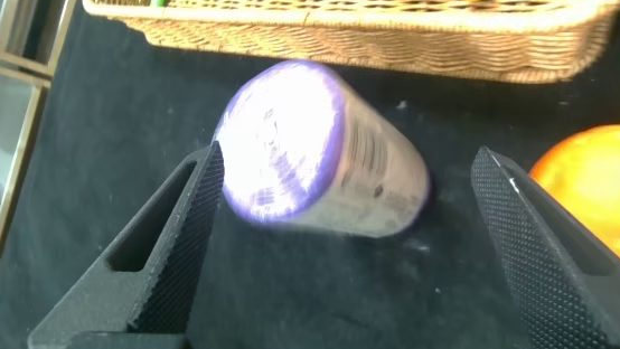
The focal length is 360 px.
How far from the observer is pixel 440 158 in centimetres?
21.7

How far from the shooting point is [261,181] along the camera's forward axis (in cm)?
13.9

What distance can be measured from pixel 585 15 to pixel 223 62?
0.27 metres

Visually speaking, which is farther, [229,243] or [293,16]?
[229,243]

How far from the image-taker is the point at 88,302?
0.07 m

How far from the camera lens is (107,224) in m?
0.38

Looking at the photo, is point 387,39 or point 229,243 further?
point 229,243

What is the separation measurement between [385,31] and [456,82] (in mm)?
64

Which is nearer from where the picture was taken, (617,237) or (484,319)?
(617,237)

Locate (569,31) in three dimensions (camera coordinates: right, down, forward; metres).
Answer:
(0.104, -0.057, 0.142)

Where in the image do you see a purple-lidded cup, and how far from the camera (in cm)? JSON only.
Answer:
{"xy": [317, 156], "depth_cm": 12.7}

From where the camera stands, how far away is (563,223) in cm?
9.3

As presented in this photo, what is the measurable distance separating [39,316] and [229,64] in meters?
0.36

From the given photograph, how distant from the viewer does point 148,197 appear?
1.150 feet

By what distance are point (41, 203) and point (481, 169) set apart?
0.52m

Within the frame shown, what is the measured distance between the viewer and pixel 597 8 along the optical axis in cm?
12.9

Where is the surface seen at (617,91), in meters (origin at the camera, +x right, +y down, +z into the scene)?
(0.153, -0.042, 0.176)

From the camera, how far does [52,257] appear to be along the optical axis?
424mm
